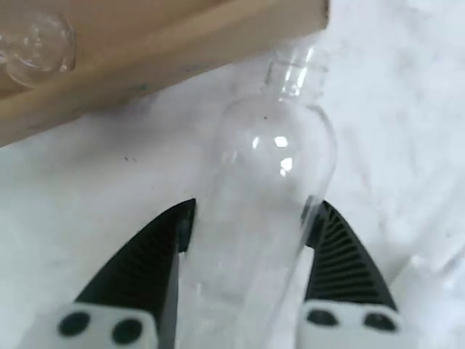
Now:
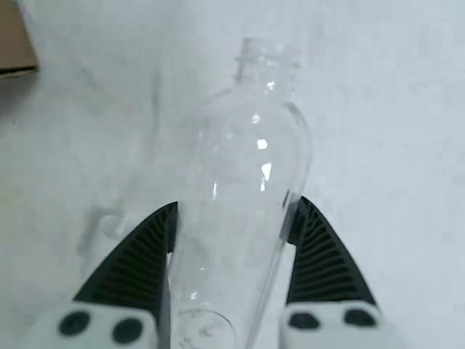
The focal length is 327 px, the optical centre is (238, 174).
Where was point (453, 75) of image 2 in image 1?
out of view
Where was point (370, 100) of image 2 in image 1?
out of view
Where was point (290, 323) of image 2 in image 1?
on the gripper
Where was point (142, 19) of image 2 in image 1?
out of view
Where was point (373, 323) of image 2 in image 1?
on the gripper
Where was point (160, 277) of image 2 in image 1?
on the gripper
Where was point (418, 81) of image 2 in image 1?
out of view
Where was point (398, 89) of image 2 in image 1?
out of view
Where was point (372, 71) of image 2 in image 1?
out of view
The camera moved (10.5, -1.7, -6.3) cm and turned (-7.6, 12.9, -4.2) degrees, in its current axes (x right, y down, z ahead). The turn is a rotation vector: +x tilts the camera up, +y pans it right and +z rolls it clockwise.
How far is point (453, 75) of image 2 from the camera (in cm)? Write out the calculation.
Match in image 1: out of view, so can't triangulate
Depth ~ 17.6 cm
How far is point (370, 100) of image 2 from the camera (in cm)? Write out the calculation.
Match in image 1: out of view, so can't triangulate
Depth ~ 18.2 cm
